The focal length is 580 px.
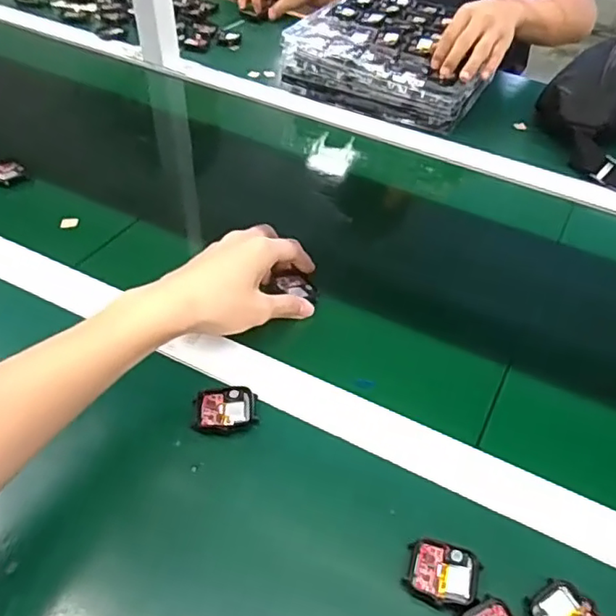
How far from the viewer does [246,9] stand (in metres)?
1.08

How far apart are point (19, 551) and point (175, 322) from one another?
178mm

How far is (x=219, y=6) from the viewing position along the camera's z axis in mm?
1112

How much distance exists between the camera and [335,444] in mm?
437

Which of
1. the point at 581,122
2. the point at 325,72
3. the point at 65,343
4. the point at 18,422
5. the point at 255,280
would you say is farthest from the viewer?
the point at 325,72

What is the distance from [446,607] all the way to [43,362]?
0.956 feet

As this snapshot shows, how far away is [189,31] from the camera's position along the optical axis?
100.0cm

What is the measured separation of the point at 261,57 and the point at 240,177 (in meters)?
0.53

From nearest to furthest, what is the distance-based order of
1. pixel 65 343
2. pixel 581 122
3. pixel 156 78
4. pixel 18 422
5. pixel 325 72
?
1. pixel 18 422
2. pixel 65 343
3. pixel 581 122
4. pixel 325 72
5. pixel 156 78

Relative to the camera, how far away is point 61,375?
1.224 feet

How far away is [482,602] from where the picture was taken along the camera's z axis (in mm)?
355

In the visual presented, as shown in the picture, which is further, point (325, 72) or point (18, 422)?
point (325, 72)

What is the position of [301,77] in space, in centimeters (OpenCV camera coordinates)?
(-0.8, -33.4, 85.7)

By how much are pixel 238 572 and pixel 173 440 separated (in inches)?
4.38

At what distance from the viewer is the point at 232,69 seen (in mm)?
963

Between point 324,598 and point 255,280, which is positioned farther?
point 255,280

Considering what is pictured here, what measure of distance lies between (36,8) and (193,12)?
26.5 centimetres

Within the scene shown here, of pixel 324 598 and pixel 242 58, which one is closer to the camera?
pixel 324 598

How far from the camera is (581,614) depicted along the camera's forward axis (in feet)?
1.14

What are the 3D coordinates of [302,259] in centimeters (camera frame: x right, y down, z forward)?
(-0.4, -4.6, 54.8)

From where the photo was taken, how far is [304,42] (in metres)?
0.84

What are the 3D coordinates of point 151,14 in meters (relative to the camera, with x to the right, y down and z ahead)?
(-0.220, -0.417, 0.856)

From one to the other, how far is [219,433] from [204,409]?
0.074ft
